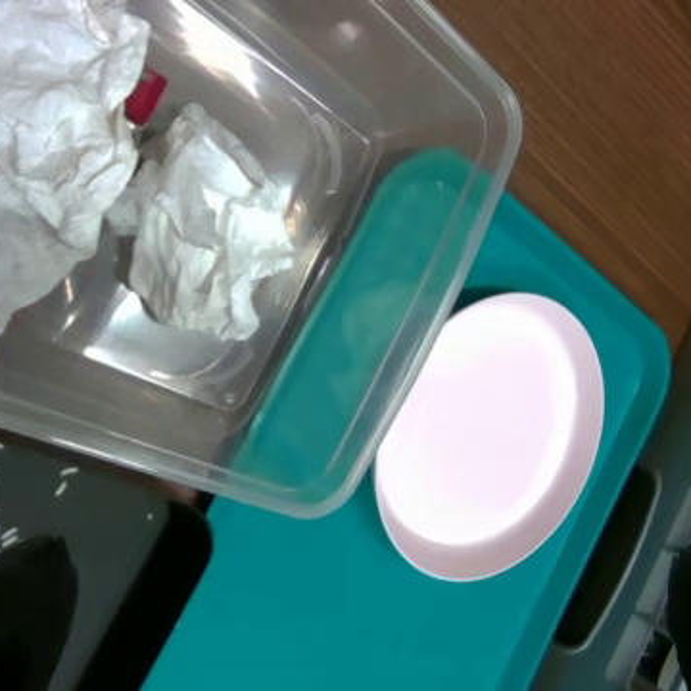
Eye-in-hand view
**Question:** What's the approach-axis offset to the pink plate at (490, 448) from the fingertips?
a) 0.146 metres
b) 0.518 metres
c) 0.275 metres
d) 0.974 metres
**Answer:** c

**Question:** To center the gripper on the teal tray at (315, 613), go left or right?
a) left
b) right
**Answer:** a

**Question:** How much lateral travel brings the tool tip in line with the pink plate at (490, 448)?
a) 0.079 metres left
b) 0.079 metres right
**Answer:** b

**Question:** what's the forward distance to the teal tray from the fingertips along the tool axis
a) 0.116 metres
b) 0.191 metres
c) 0.071 metres
d) 0.312 metres
**Answer:** b

